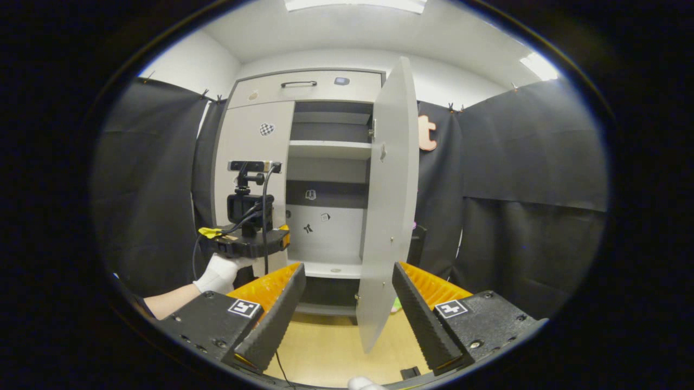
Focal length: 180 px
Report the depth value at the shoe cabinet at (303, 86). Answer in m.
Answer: 0.42 m
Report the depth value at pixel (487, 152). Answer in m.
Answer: 0.80 m
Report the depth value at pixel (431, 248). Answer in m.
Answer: 1.04 m
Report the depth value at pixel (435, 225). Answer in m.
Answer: 1.03 m
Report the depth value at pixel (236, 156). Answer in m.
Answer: 0.43 m
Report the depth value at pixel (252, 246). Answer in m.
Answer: 0.21 m
